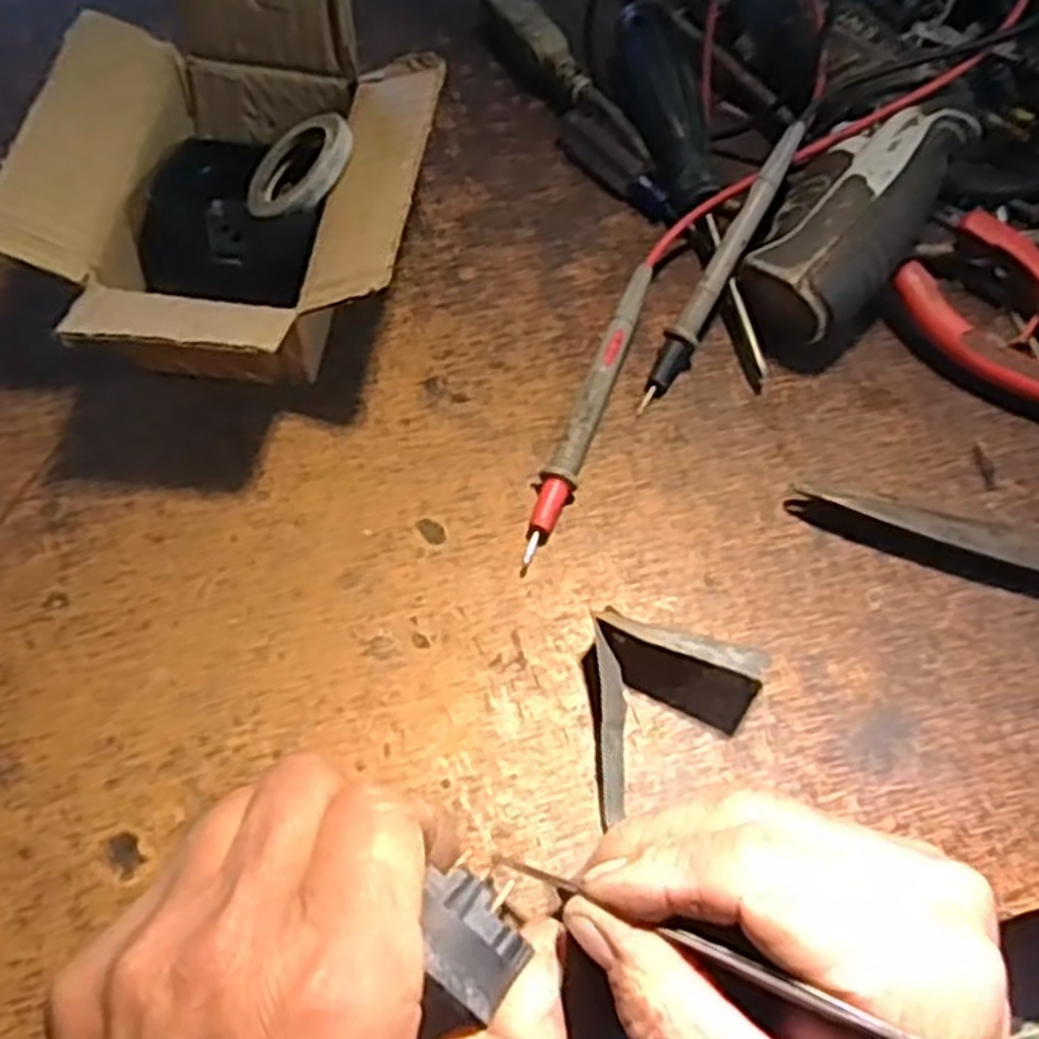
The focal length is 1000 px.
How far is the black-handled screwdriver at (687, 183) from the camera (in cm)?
38.1
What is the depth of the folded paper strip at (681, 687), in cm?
29.6
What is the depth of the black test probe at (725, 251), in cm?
36.5
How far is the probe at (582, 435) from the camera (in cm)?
34.7
